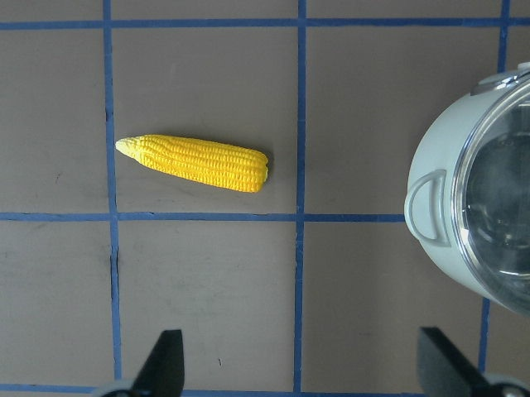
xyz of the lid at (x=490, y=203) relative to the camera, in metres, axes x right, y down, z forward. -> [0.249, 0.006, 0.430]
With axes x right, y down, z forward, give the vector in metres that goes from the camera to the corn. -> [-0.049, -0.036, 0.435]
